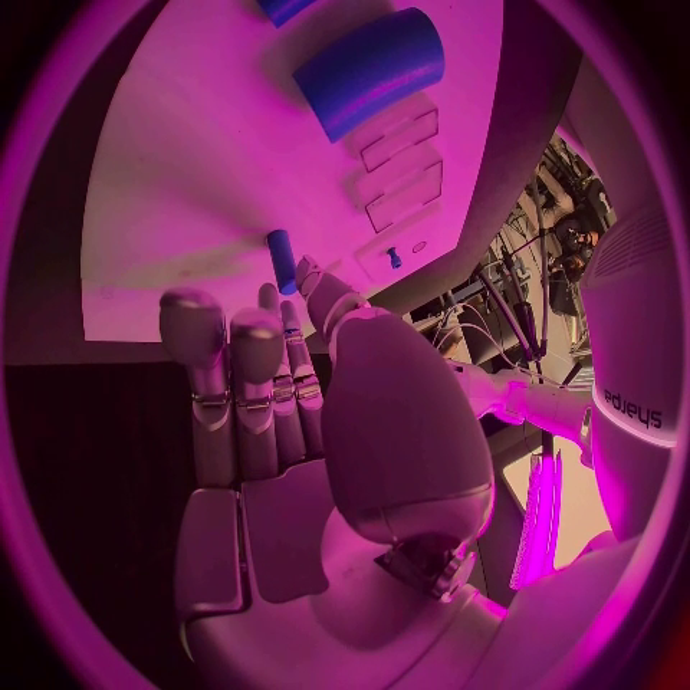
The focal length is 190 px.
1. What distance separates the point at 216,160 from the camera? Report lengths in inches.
2.9 inches
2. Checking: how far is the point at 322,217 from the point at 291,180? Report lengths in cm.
4.5 centimeters
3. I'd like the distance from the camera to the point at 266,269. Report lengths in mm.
177 millimeters
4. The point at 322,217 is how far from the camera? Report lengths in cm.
14.9 centimeters
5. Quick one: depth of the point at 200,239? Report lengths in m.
0.109 meters
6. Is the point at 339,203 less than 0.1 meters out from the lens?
no
